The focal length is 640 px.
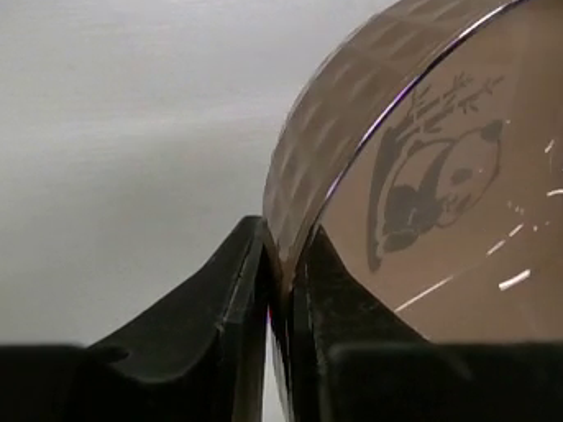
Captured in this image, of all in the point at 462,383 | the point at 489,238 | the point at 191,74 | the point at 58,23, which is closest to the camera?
the point at 462,383

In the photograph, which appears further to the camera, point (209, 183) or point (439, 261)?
point (209, 183)

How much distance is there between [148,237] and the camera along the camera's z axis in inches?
13.00

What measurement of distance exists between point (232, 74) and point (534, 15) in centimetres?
18.9

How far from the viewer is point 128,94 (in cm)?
31.3

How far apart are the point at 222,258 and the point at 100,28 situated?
0.730 feet

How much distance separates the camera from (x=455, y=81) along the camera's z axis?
0.16 meters

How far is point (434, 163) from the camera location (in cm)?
17.6

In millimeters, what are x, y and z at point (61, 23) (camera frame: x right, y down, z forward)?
(-102, -87, 296)

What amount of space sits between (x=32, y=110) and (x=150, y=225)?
79mm

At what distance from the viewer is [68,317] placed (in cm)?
32.3

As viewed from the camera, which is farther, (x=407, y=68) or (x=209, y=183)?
(x=209, y=183)

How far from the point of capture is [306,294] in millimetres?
98

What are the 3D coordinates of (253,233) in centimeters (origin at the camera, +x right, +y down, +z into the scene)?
(-0.6, 0.4, 13.2)

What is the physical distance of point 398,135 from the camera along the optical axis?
0.16 m

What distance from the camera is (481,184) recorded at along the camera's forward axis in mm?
194

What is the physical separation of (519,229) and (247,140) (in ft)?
0.54

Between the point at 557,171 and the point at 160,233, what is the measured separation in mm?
199

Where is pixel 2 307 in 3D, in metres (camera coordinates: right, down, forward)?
(-0.132, 0.045, 0.311)

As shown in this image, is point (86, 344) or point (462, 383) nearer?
point (462, 383)

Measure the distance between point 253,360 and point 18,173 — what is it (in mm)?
236

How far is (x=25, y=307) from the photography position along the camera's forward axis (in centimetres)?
31.5

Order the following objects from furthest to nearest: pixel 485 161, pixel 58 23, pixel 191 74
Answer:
pixel 191 74 → pixel 58 23 → pixel 485 161
